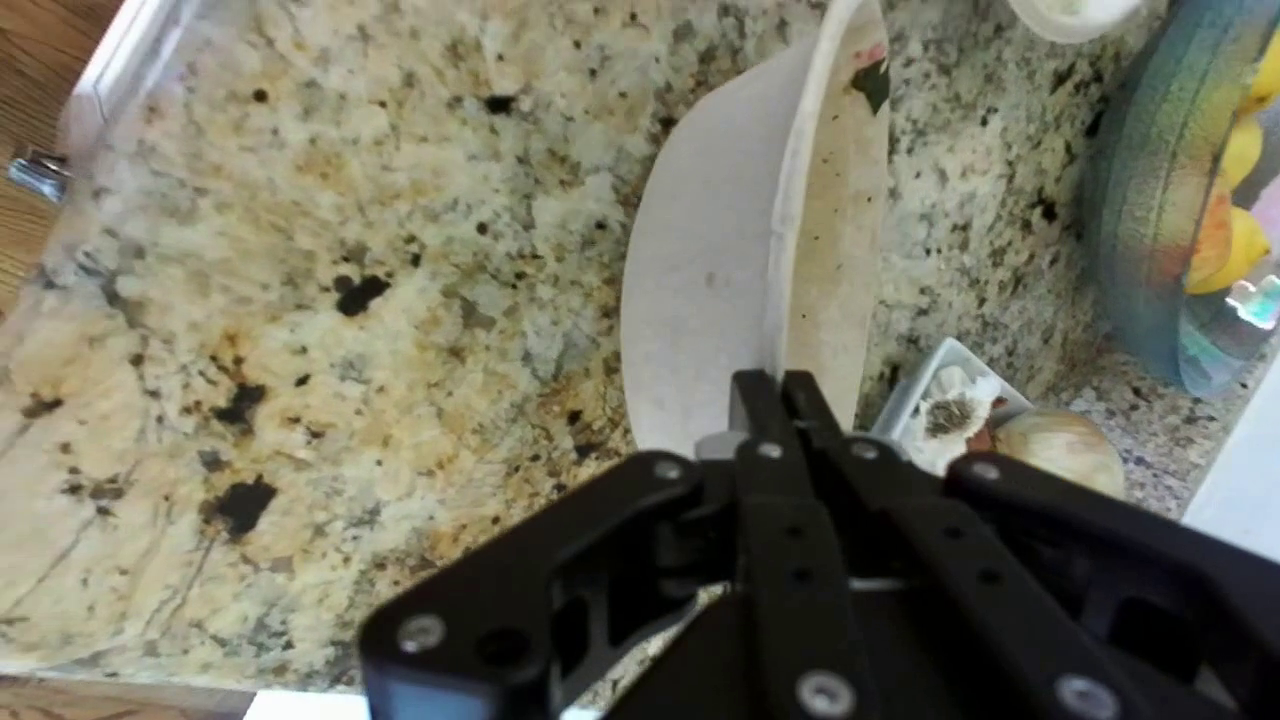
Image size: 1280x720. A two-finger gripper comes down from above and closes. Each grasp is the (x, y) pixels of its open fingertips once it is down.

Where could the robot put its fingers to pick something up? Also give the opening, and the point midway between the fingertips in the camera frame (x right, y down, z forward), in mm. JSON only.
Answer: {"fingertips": [[888, 447], [974, 343]], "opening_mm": 90, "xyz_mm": [179, 20, 457]}

